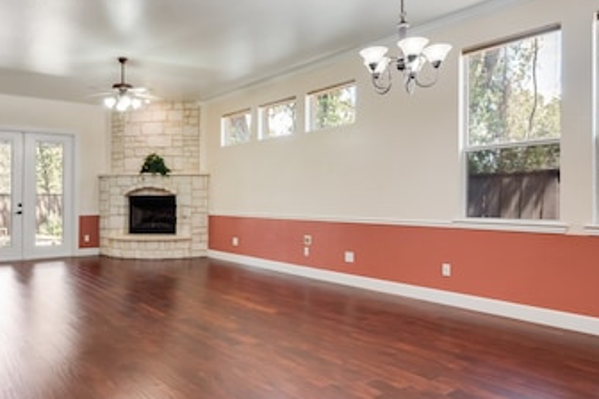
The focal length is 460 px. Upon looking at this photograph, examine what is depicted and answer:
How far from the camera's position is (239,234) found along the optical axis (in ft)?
25.6

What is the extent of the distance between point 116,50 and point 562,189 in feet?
15.9

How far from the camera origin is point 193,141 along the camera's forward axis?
8.61 metres

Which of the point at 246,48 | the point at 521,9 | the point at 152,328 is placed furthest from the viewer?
the point at 246,48

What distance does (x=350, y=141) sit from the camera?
6.02m

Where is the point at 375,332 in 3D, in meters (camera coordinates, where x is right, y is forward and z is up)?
(0.59, 4.00, -1.12)

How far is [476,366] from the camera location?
3.33 meters

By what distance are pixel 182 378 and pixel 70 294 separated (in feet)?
9.25

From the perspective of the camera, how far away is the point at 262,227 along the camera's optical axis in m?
7.35

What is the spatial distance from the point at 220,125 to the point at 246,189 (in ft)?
4.76

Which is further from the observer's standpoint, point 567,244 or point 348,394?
point 567,244

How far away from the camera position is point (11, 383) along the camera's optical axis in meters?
2.49

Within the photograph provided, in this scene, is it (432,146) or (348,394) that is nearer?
(348,394)

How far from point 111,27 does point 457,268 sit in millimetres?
4378

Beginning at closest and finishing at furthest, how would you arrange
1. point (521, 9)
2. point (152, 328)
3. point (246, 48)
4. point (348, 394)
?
point (348, 394), point (152, 328), point (521, 9), point (246, 48)

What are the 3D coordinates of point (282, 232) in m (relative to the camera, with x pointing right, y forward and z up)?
(-0.33, 7.00, -0.50)

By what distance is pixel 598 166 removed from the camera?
4.26 m

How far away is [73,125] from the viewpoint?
25.9 ft

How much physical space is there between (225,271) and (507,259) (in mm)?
3793

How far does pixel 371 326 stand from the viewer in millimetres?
4166

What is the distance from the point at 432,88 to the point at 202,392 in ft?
13.1

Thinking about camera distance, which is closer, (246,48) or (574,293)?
(574,293)

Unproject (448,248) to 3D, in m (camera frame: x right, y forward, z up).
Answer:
(1.48, 5.10, -0.51)
